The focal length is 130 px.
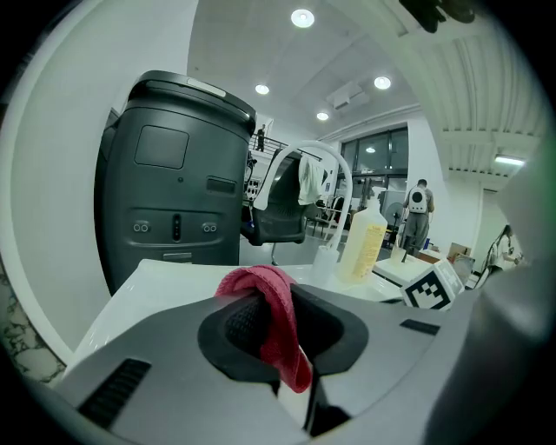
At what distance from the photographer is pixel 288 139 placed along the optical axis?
5.384 m

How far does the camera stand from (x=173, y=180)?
0.338m

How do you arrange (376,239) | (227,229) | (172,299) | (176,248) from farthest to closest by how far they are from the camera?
(227,229)
(176,248)
(376,239)
(172,299)

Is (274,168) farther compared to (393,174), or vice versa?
(393,174)

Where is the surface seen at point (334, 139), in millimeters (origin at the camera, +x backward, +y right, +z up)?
(-5746, 2920, 4185)

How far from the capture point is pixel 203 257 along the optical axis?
46.0 cm

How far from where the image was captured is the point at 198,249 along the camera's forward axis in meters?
0.441

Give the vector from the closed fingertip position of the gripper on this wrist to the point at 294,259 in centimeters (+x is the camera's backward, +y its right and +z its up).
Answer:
(-183.1, 24.3, -52.5)

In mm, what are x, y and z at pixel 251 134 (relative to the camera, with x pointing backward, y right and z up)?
(-526, -118, 396)

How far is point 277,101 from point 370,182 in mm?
5059

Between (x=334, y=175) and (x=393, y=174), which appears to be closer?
(x=393, y=174)

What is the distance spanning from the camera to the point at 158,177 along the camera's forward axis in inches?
12.09

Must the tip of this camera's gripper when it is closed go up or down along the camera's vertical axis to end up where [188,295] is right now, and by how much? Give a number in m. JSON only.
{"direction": "down", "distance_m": 0.098}

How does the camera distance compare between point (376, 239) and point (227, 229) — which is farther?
point (227, 229)

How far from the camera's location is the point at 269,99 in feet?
13.809

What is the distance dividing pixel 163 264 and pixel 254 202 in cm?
26.1

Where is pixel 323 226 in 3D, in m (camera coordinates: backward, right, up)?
(-3.526, 1.278, -0.138)

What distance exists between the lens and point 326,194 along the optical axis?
21.063 ft

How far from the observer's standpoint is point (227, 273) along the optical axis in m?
0.295

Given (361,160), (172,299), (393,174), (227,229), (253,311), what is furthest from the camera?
(361,160)

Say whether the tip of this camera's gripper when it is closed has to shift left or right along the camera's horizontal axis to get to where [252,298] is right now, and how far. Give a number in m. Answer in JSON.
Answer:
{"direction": "left", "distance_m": 0.025}

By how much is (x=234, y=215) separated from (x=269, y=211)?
0.368 metres

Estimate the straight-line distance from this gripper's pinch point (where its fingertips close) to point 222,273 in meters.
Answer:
0.238

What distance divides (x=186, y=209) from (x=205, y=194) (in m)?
0.083

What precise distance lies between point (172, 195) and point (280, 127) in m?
6.230

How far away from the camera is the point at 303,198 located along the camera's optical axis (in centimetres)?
79.4

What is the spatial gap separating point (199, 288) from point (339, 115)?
23.643ft
